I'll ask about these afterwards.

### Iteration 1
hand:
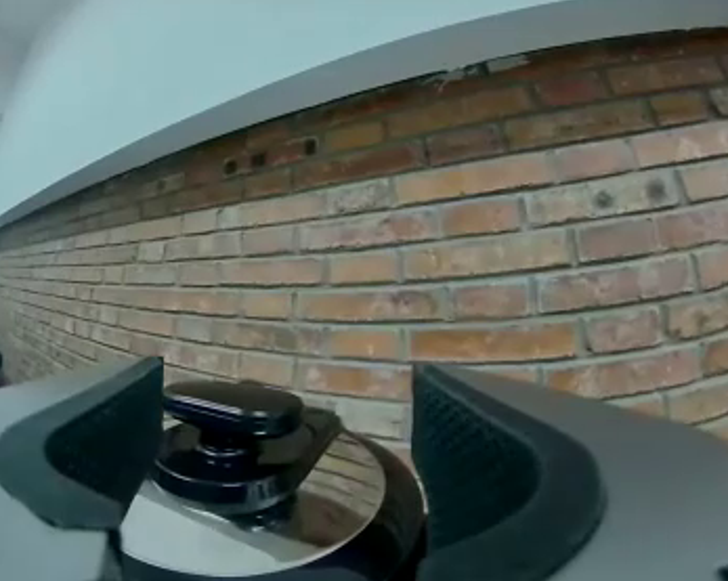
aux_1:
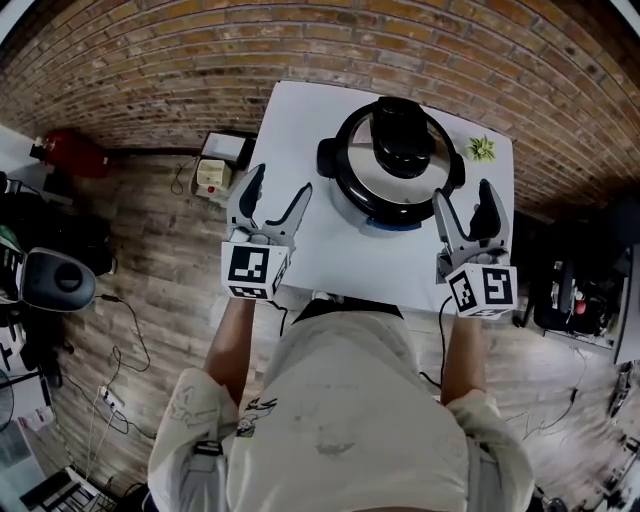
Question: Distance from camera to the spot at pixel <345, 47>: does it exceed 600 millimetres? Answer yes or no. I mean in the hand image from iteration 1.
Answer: No


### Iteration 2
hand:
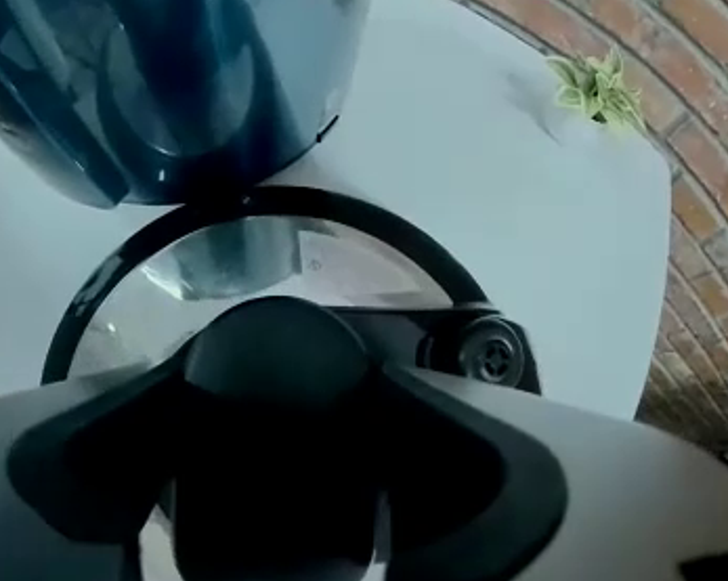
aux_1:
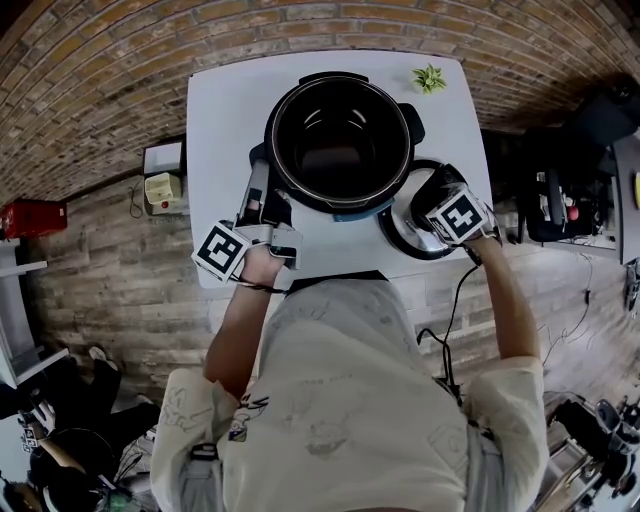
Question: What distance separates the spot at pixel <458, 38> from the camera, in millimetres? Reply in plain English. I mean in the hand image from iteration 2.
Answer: About 276 millimetres from the camera.


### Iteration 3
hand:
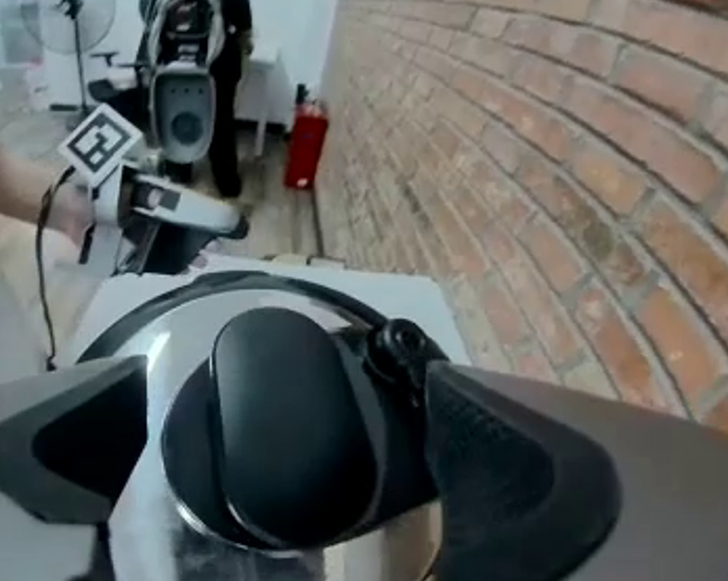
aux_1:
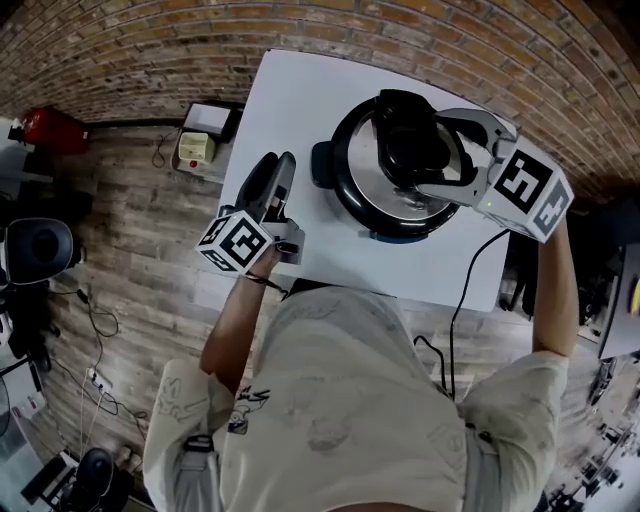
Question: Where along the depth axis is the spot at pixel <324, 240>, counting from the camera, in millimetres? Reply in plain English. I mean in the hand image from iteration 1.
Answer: The depth is 514 millimetres.

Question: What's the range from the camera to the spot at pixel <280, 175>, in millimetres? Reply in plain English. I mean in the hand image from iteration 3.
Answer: Looks like 2038 millimetres.

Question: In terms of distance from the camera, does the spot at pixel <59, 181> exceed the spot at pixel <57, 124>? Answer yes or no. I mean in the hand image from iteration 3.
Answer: No

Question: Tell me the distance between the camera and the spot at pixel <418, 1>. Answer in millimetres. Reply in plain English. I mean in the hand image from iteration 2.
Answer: The spot at pixel <418, 1> sits about 285 millimetres away.

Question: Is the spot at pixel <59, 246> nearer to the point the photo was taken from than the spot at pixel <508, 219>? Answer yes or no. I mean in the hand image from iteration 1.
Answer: No

